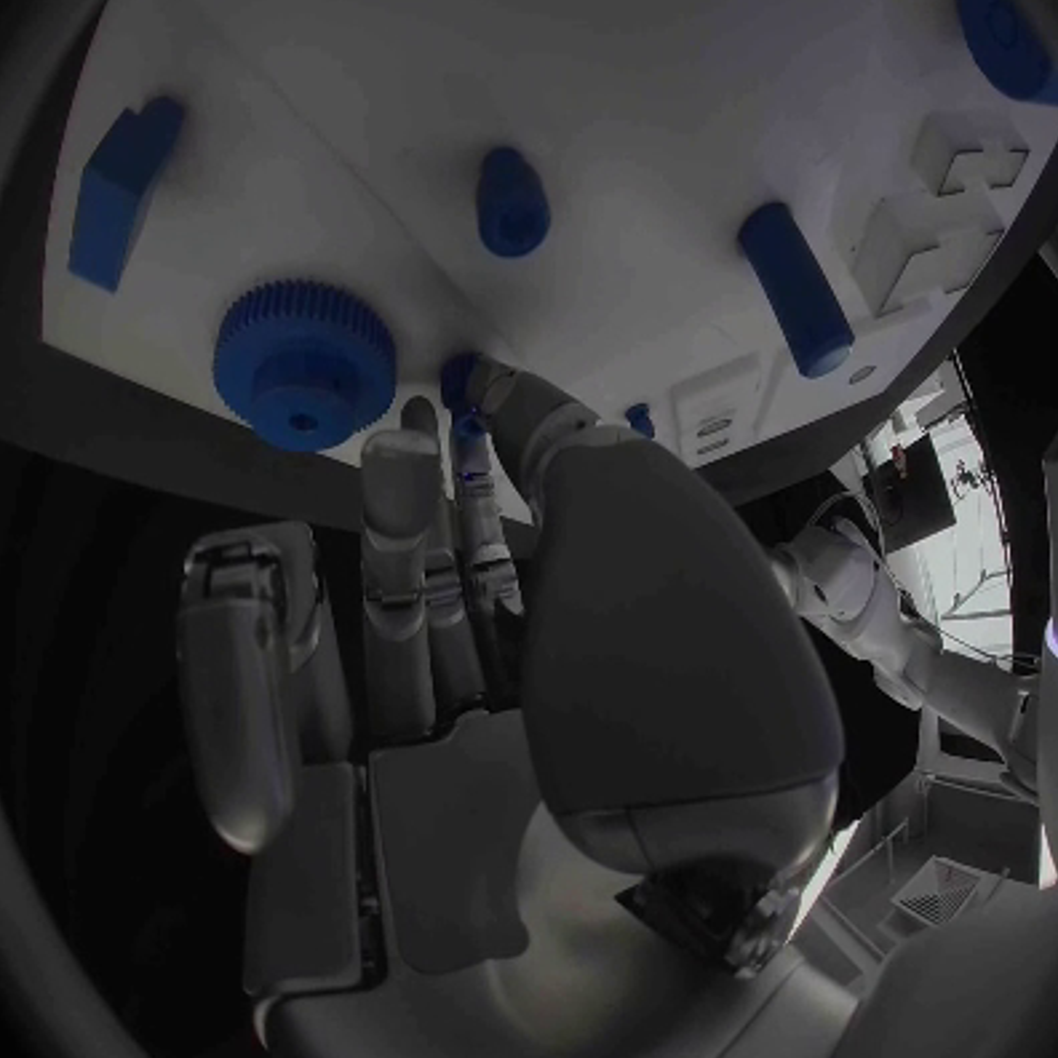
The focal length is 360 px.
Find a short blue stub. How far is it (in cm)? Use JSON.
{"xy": [508, 204], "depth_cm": 5.3}
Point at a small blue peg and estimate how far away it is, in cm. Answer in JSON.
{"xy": [460, 372], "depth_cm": 12.4}
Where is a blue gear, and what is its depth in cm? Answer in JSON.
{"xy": [305, 359], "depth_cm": 8.4}
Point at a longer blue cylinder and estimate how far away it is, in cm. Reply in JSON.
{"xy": [797, 289], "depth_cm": 7.0}
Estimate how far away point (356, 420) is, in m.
0.12
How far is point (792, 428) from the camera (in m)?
0.30
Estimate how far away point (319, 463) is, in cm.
15.9
